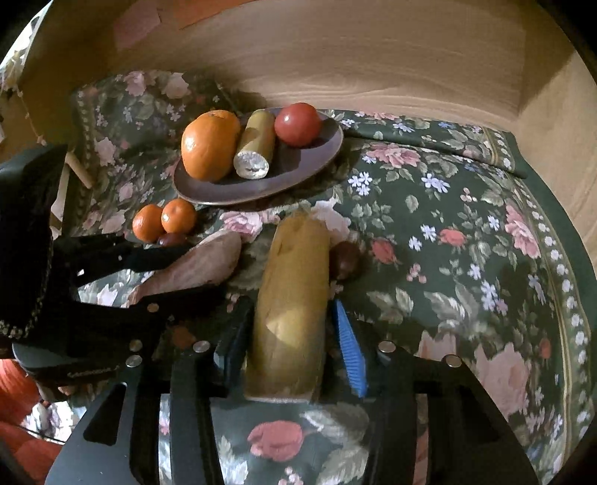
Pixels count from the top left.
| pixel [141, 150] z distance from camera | 11.8 in |
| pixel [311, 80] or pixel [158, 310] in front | Pixel [158, 310] |
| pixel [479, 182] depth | 6.7 in |
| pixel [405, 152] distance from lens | 8.4 in |
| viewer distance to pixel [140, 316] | 3.8 in |
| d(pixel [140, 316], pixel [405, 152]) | 10.7 in |
